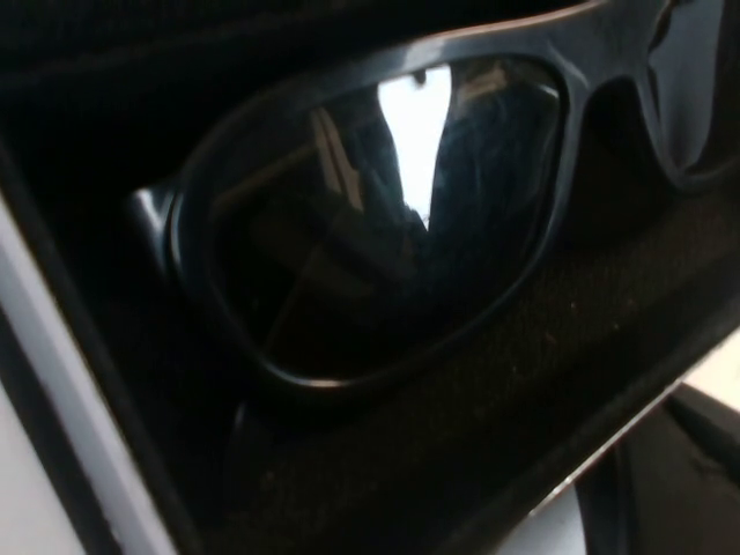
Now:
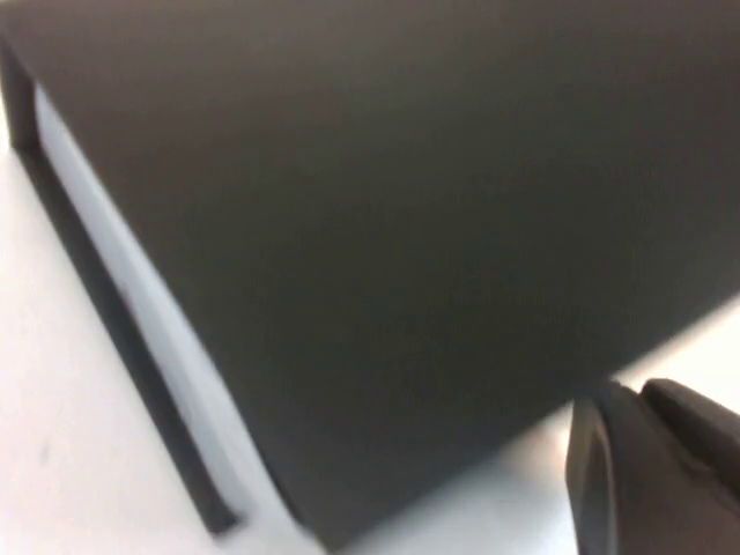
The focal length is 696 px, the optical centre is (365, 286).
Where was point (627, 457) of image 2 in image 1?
on the gripper
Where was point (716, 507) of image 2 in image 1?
on the gripper
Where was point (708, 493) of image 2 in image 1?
on the gripper
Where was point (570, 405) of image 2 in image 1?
moved
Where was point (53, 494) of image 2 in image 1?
out of view
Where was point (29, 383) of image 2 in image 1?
out of view
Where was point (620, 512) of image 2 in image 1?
on the gripper
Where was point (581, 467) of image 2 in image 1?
on the gripper
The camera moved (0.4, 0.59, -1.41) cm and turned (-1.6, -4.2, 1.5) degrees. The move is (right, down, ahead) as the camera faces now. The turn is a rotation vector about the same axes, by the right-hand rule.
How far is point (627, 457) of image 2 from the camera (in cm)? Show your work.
Match in image 1: it moves with the camera, so can't triangulate
Estimated depth: about 8.6 cm
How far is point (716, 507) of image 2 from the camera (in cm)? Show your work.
Match in image 1: it moves with the camera, so can't triangulate
Estimated depth: about 7.5 cm
